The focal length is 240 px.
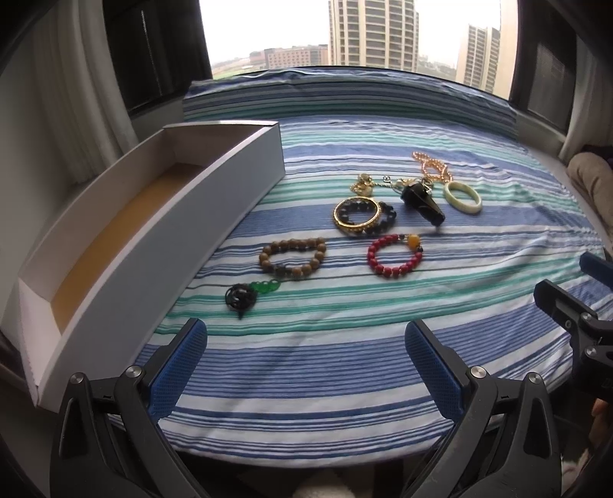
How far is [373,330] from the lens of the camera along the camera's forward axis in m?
0.223

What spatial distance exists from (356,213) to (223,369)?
0.867 feet

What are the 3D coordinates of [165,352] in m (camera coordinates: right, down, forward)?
(-0.055, 0.039, 0.076)

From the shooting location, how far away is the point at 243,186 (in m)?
0.311

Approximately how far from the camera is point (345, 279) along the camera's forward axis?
0.264m

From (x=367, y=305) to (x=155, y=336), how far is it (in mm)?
246

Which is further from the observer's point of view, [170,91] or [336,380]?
[170,91]

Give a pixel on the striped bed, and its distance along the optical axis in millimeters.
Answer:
[307,364], 207 millimeters

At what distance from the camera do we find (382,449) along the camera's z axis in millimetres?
147

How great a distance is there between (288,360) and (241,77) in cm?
76.3

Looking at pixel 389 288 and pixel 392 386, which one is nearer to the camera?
pixel 392 386

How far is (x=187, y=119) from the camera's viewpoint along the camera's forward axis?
59.3cm

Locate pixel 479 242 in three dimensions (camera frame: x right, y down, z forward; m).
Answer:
(0.261, -0.018, 0.281)

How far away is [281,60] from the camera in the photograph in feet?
2.035

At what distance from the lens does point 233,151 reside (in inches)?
10.81

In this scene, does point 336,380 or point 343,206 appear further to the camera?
point 343,206

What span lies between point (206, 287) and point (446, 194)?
39.2cm

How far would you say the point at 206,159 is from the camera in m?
0.434
